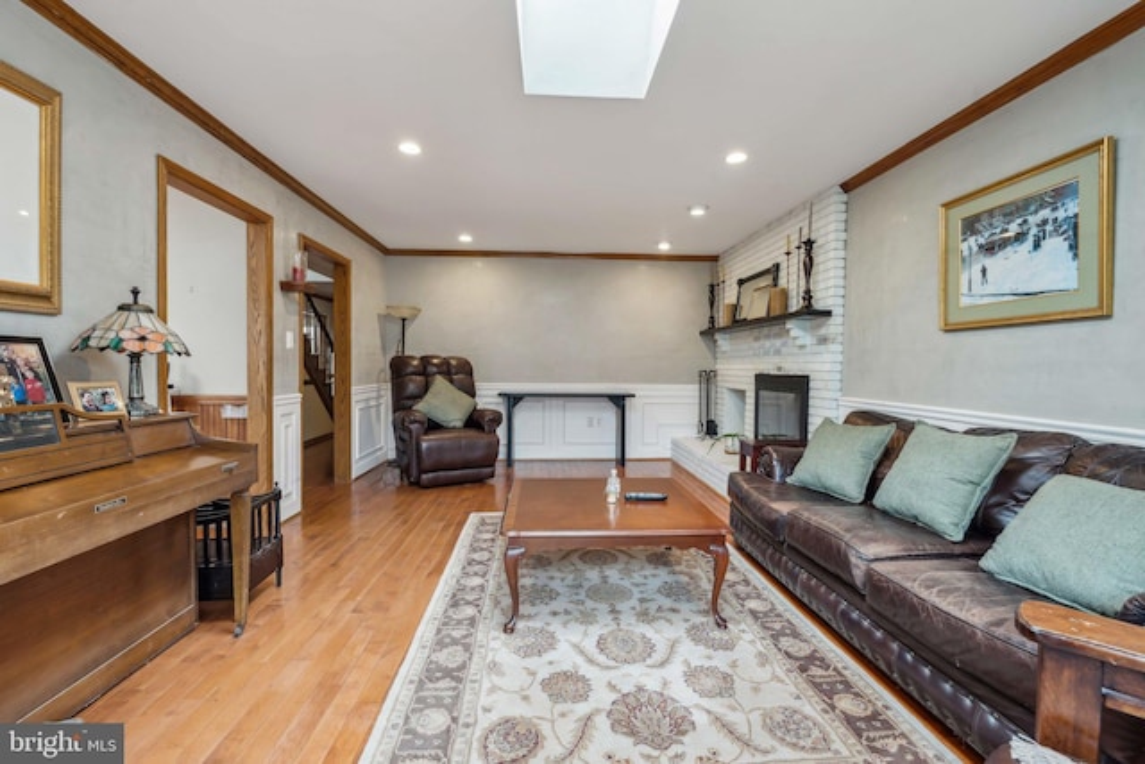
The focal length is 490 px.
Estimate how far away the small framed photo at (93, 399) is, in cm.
188.5
